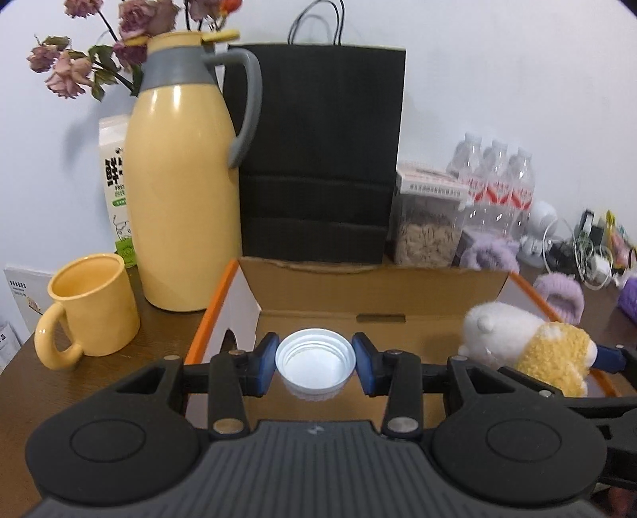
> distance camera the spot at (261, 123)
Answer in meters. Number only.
0.385
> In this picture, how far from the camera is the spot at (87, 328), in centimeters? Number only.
22.5
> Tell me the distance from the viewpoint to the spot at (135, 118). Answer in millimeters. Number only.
241
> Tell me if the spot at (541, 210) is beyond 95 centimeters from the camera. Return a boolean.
false
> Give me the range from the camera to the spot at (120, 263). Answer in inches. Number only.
10.5
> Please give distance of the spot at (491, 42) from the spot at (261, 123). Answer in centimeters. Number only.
47.0
